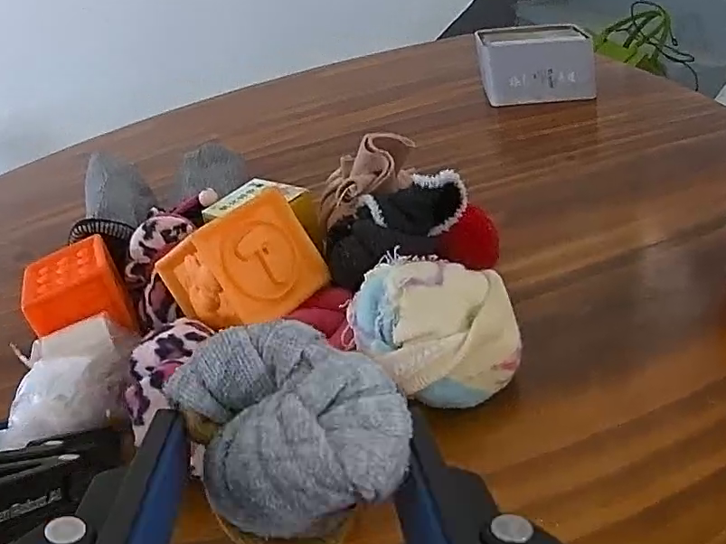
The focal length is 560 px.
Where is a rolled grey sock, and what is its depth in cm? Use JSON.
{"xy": [297, 434], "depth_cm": 9.3}
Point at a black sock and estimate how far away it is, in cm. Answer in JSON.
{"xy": [397, 217], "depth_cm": 23.2}
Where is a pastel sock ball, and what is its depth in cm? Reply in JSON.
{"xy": [442, 334], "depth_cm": 19.6}
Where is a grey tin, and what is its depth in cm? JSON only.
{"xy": [537, 68], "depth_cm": 43.1}
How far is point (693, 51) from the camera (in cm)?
99.1
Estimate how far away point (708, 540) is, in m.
0.126
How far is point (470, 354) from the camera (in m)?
0.193
